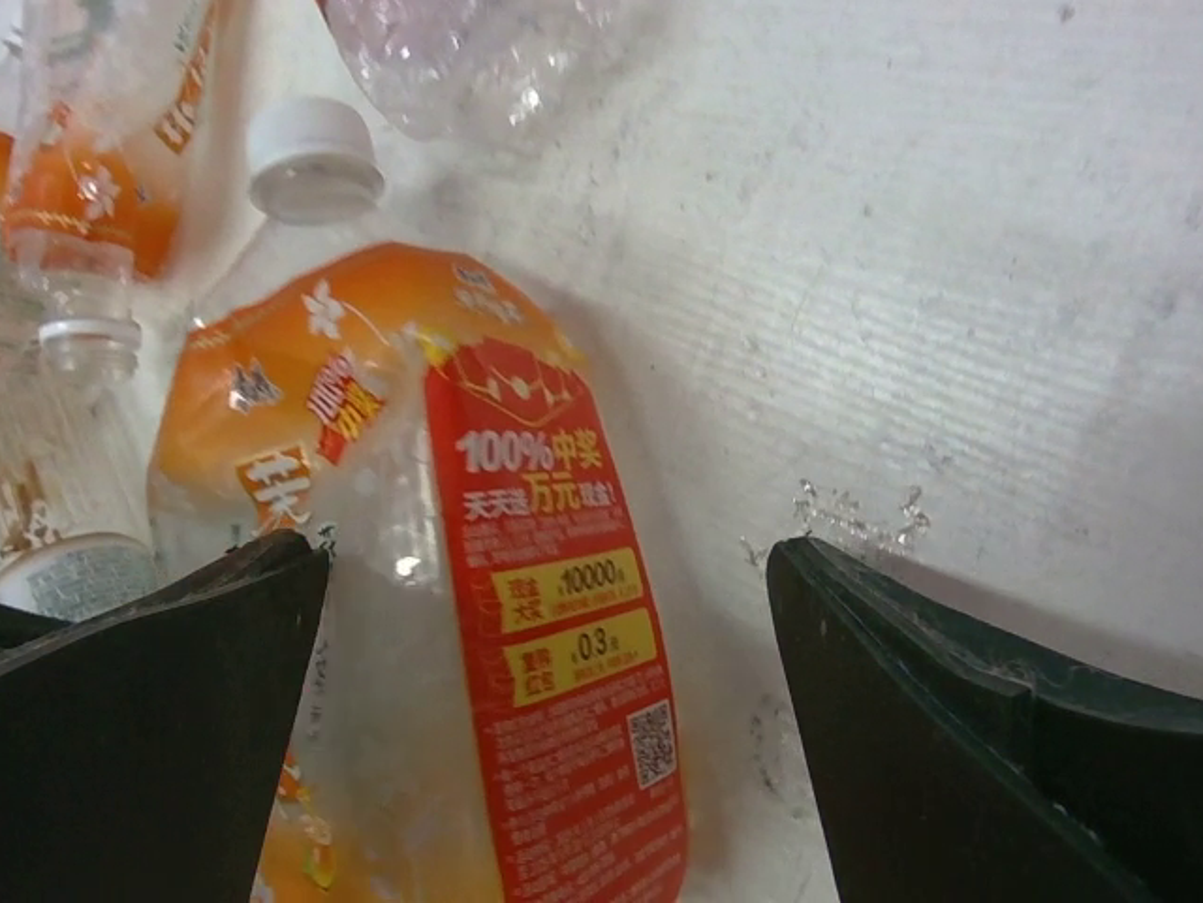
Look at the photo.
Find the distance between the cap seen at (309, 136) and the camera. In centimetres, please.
18.3
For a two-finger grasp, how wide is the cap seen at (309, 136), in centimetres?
2.9
